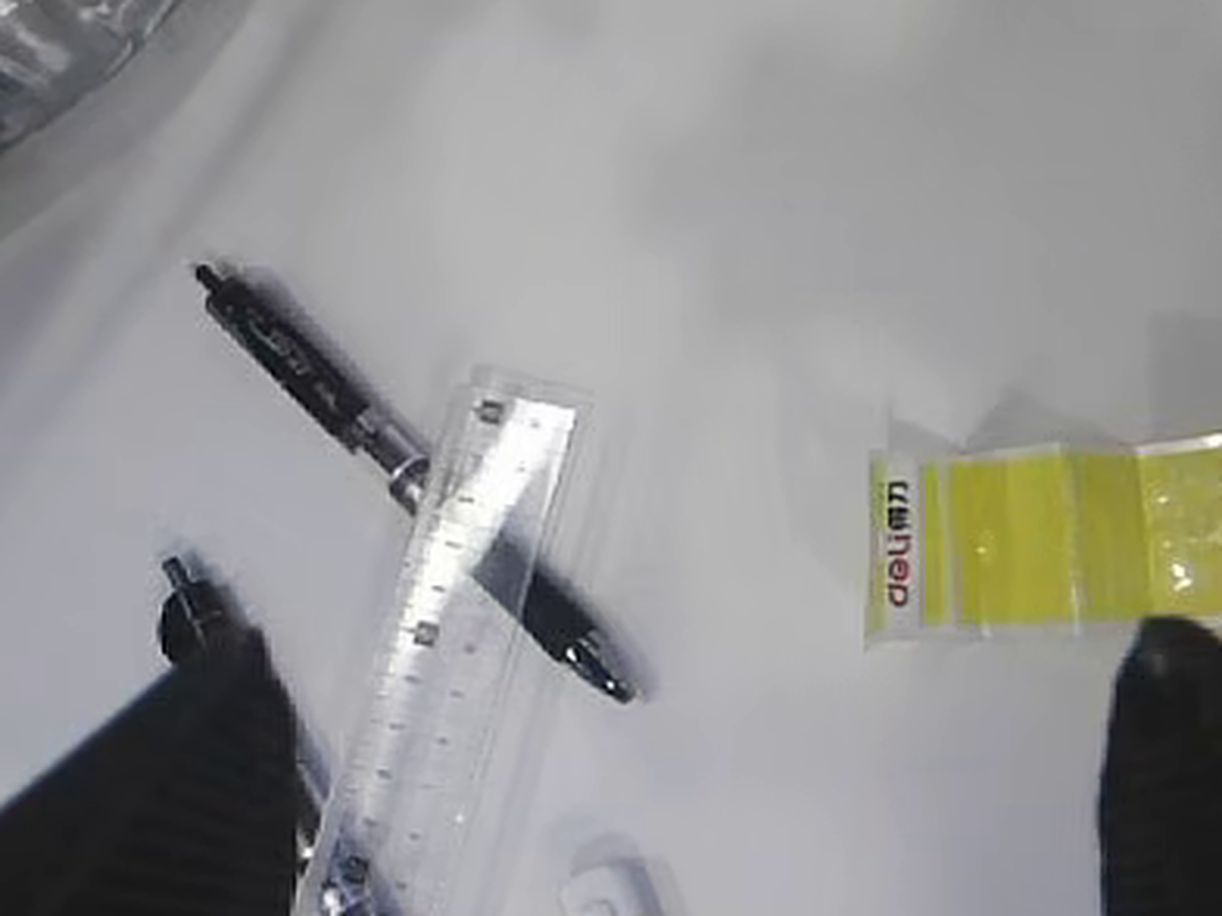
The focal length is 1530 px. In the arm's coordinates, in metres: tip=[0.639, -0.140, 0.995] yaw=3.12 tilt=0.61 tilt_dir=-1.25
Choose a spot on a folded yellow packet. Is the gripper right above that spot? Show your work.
Folded yellow packet: at (1142, 528)
Going straight down, the gripper lands at: (884, 600)
Offset right in the picture ≈ 0.052 m
Offset up in the picture ≈ 0.014 m
Picture right, in the arm's axes = (cos(yaw), sin(yaw)) = (cos(3.12), sin(3.12)) = (-1.000, 0.022)
Picture up, in the arm's axes = (-sin(yaw), cos(yaw)) = (-0.022, -1.000)
Move = offset right × picture right + offset up × picture up = 0.052 × (-1.000, 0.022) + 0.014 × (-0.022, -1.000) = (-0.052, -0.013) m
Goal = tip + move = (0.639, -0.140) + (-0.052, -0.013) = (0.587, -0.153) m
Length of the move = √((-0.052)² + (-0.013)²) = 0.054 m
Lined up (within 0.02 m)? 0.054 ≥ 0.02, so no
